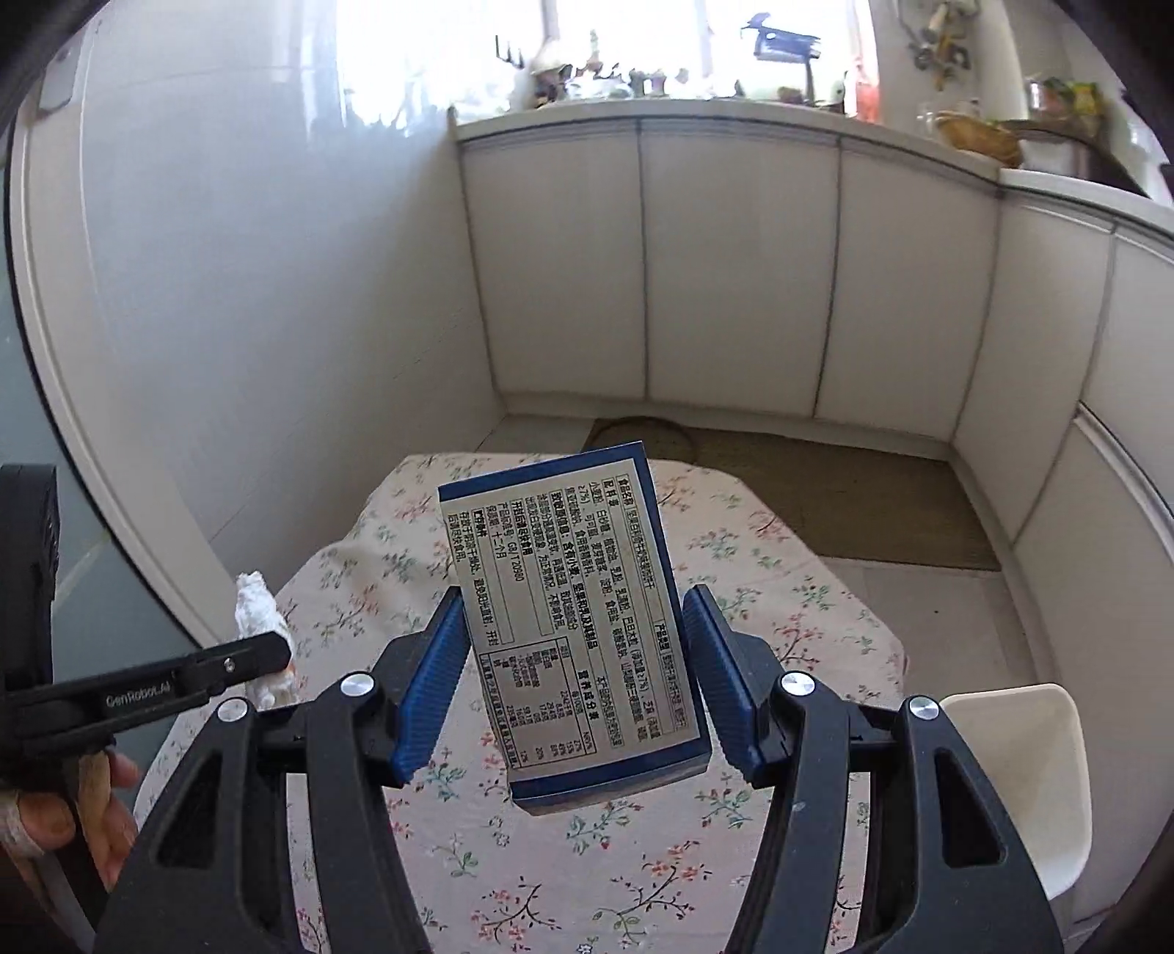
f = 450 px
Judging by the image, how wide do you think the white printed label is? -> 5.2 centimeters
The white printed label is how far from the camera? -> 11.1 centimeters
